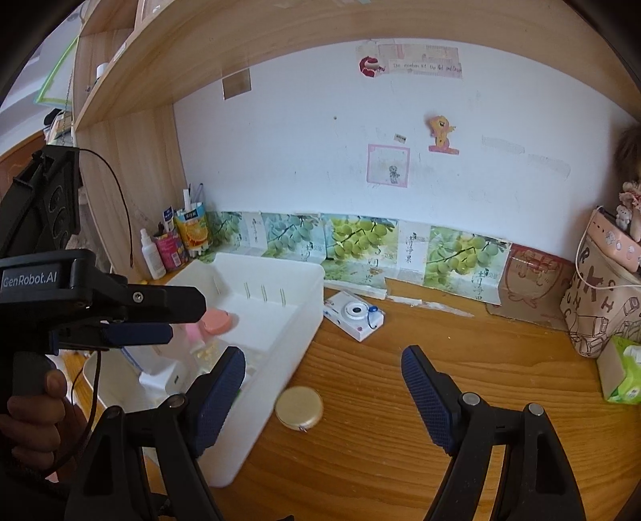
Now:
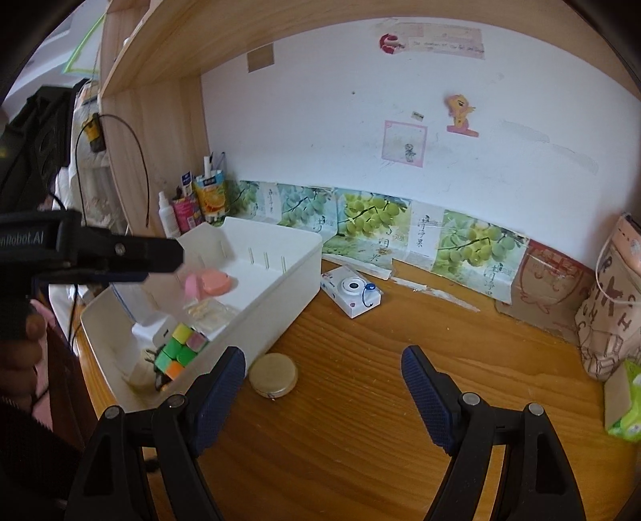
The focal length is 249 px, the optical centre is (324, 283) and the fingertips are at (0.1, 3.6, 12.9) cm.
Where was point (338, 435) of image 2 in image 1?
[373, 452]
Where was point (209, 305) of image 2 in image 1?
[218, 347]
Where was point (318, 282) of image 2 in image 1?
[321, 311]
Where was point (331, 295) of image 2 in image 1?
[335, 321]
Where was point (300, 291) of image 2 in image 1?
[307, 322]
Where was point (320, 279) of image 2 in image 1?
[323, 307]
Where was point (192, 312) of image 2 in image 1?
[202, 356]
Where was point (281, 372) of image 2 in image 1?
[307, 405]
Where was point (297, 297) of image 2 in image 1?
[306, 328]
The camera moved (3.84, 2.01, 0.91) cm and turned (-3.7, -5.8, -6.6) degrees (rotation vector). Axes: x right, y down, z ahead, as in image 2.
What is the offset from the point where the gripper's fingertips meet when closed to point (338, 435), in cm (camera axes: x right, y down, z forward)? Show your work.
Same point in image 1: (373, 452)
Lens distortion: too large to triangulate
Estimated depth ≈ 20.6 cm
Right of the camera ≈ 1.4 cm
Down from the camera ≈ 14.6 cm
From the fingertips = (right, down, depth) − fingertips = (1.4, 14.6, 20.6) − (0.1, 3.6, 12.9) = (1.3, 11.0, 7.7) cm
Is that point where the fingertips would close? no
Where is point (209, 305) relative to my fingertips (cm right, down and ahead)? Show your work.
Same point in image 1: (218, 347)
Lens distortion: small
With the camera's turn undone = (218, 347) rotated by (3.7, 5.8, 6.6) degrees = (242, 318)
Shift in x = 242 − 209 = 33 px
Pixels from centre = 242 − 324 = -82 px
Depth = (focal length × move right − pixels from centre × move ahead) / shift = (249 × 3.84 − (-82) × 0.91) / 33 = (956.16 − (-74.62)) / 33 = 1030.78 / 33 = 31.2 cm
Right of the camera ≈ -15.6 cm
Down from the camera ≈ 3.0 cm
From the fingertips = (right, down, depth) − fingertips = (-15.6, 3.0, 31.2) − (0.1, 3.6, 12.9) = (-15.7, -0.6, 18.3) cm
Is that point where the fingertips would close? no
